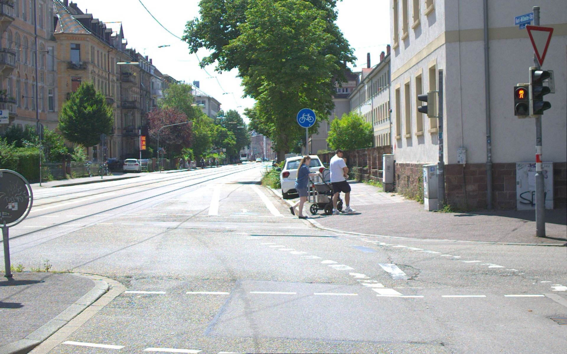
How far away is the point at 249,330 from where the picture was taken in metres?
9.00

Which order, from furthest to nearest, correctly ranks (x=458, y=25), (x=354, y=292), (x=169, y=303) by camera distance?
(x=458, y=25) → (x=354, y=292) → (x=169, y=303)

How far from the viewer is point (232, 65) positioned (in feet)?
217

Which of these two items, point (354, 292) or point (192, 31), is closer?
point (354, 292)

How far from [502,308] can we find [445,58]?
48.4ft

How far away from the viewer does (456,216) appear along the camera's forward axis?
73.1 feet

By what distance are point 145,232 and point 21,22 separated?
6365cm

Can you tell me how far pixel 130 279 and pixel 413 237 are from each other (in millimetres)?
8568

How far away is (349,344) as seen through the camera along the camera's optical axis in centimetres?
847

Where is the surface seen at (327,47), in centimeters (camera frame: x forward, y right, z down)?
(5119, 230, -636)

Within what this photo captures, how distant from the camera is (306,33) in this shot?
5204cm

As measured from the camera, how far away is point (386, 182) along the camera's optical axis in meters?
40.7

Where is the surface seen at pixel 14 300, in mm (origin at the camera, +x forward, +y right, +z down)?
(10271, -2717, 1281)

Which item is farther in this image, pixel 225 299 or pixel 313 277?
pixel 313 277

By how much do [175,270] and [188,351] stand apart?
5.38 m

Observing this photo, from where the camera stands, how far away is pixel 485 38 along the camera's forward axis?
75.2 feet

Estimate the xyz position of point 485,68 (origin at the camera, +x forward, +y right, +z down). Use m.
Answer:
(22.98, 4.64, -2.37)

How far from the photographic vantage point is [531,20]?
18662 mm

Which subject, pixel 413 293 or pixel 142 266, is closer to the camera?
pixel 413 293

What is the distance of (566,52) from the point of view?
22.3 meters

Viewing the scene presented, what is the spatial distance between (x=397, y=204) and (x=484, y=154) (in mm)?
5048

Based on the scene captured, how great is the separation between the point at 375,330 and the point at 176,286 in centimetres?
331

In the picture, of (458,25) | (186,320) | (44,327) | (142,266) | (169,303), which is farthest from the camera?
(458,25)
